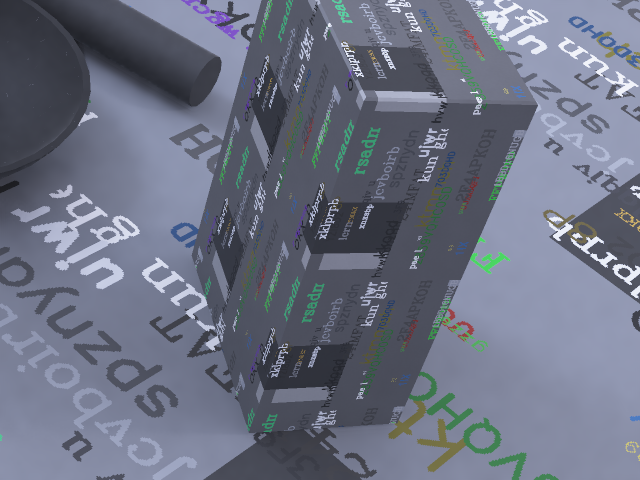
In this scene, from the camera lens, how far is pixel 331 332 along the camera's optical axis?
0.498 meters

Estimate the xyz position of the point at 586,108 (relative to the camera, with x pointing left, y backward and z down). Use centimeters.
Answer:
(-13.3, -73.9, -6.5)

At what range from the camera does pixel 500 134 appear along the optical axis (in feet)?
1.491

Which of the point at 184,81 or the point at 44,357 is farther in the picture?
the point at 184,81

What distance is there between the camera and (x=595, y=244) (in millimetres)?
659

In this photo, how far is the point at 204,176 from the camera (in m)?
0.624

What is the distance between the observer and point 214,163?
63.2cm

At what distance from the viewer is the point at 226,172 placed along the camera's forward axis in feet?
1.784

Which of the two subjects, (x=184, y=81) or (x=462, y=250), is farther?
(x=184, y=81)

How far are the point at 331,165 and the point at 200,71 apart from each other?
20.2 centimetres

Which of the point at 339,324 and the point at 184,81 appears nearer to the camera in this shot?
the point at 339,324

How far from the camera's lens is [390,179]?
0.455 m

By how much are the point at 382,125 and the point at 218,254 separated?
0.135 meters

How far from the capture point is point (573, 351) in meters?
0.602

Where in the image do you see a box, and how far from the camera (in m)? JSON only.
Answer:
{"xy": [352, 200], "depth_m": 0.456}

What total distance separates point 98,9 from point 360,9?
8.68 inches

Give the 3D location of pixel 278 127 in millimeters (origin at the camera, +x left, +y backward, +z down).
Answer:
(14, -493, -37)

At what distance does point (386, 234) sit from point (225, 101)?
213 mm
